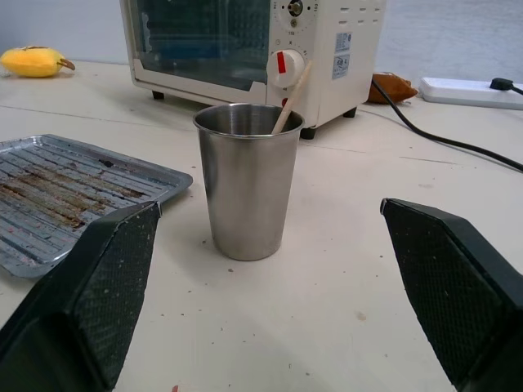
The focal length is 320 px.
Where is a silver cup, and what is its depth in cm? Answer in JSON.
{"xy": [248, 161], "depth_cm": 16.8}
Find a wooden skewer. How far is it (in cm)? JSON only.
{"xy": [283, 122], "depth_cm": 19.8}
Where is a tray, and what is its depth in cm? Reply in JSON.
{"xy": [60, 183], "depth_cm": 27.4}
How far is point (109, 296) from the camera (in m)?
0.066
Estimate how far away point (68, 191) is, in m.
0.262
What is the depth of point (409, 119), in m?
0.500
